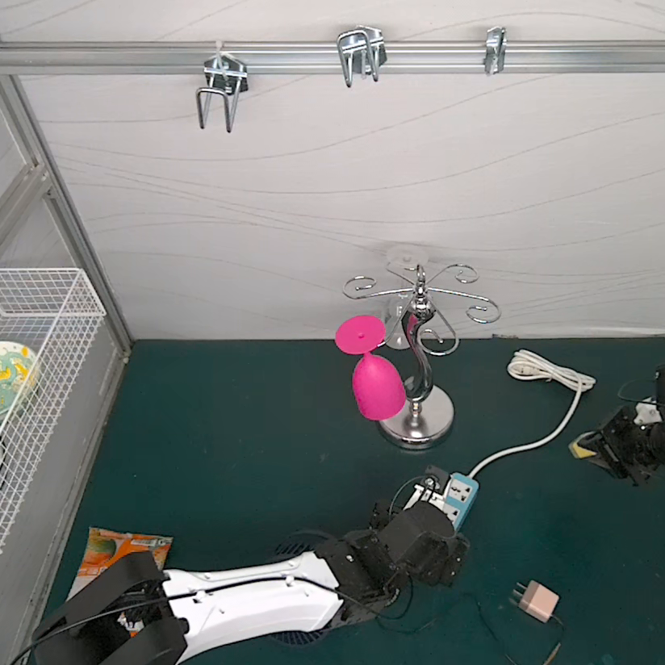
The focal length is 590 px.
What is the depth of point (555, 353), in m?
1.213
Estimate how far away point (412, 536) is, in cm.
62.3
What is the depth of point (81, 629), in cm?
45.7
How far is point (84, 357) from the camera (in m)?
0.762
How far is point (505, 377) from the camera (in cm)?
119.0
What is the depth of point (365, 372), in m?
0.913
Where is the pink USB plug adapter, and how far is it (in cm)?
(535, 597), 86.5 cm
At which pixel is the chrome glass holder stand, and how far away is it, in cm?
(419, 327), 93.5 cm
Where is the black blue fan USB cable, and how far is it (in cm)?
(476, 598), 88.5 cm
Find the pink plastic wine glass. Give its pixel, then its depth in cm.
(378, 389), 93.3 cm
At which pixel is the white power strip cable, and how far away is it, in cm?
(523, 365), 115.9 cm
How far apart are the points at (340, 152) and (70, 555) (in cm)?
78.2
